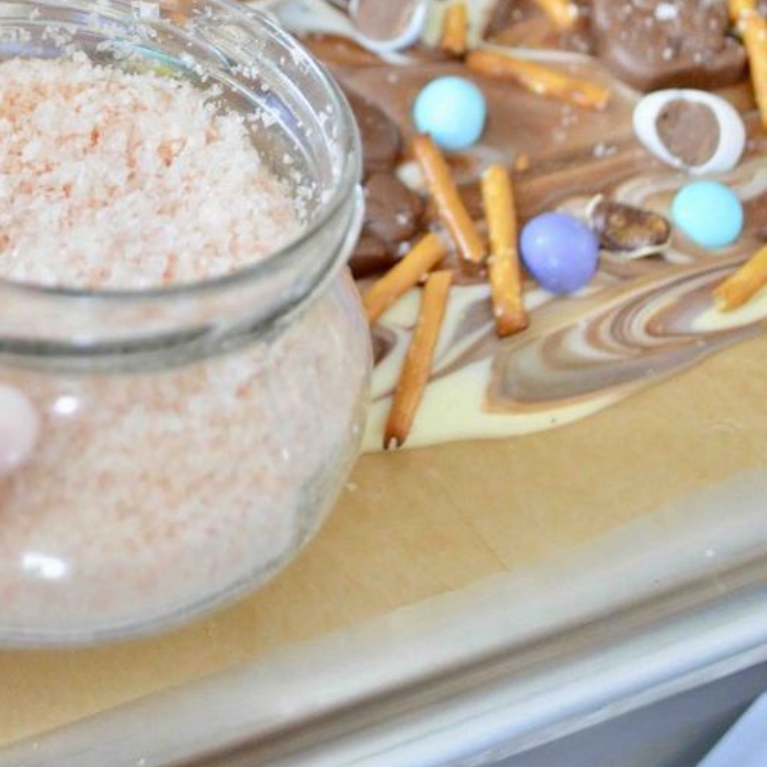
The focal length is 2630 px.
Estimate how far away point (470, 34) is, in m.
0.48
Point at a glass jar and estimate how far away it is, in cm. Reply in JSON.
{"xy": [100, 369], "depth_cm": 28.7}
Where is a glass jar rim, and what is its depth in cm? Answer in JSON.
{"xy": [23, 290], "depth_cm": 28.0}
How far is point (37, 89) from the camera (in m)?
0.34
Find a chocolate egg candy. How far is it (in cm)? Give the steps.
Pixel: (691, 129)
Edges: (634, 110), (743, 146)
Size in pixels = √((743 − 634)² + (146 − 110)²) = 115 px
Real size ≈ 2.0 cm
Distance from the camera = focal length × real size ÷ size in pixels = 2630 × 2.0 ÷ 115 = 45.7 cm
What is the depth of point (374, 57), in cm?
47.3
